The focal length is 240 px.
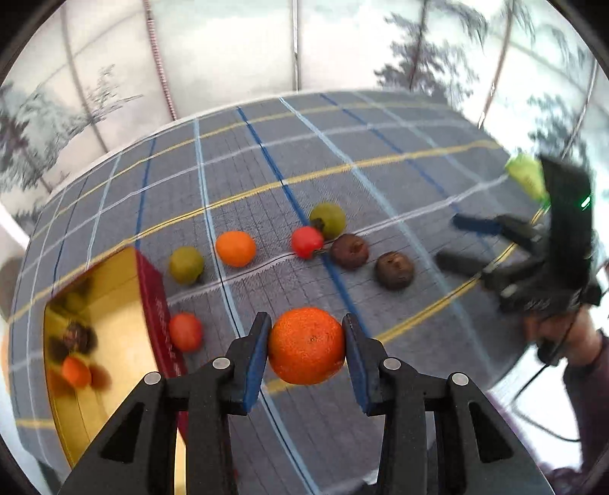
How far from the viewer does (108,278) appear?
0.621 ft

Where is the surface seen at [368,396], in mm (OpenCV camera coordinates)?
(20, 46, 61)

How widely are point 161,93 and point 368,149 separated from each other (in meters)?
0.796

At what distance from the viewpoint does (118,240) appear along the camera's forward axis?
9.76 inches

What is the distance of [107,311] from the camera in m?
0.189

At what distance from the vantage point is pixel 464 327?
0.183 metres

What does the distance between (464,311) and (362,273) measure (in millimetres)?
119

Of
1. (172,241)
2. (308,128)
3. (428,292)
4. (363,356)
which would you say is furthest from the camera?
(308,128)

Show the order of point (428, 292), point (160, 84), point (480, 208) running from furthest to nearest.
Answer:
point (160, 84), point (480, 208), point (428, 292)

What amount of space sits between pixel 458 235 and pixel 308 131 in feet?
0.962

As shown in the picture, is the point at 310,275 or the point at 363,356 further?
the point at 310,275

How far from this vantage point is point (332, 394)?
15.7 cm

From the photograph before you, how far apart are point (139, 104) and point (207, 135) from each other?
0.623 m

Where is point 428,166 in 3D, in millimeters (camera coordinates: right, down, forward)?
(202, -135, 328)

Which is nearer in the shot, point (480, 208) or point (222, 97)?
point (480, 208)

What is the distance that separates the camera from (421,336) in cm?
18.2

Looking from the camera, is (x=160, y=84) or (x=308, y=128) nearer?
(x=308, y=128)

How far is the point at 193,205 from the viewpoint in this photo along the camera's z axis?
27.6 cm

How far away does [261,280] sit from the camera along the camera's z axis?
0.217 meters

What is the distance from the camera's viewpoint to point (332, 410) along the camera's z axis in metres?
0.150

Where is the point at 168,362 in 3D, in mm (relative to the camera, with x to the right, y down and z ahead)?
(-103, 86, 139)

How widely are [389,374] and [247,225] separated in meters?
0.220

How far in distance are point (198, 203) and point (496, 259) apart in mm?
393
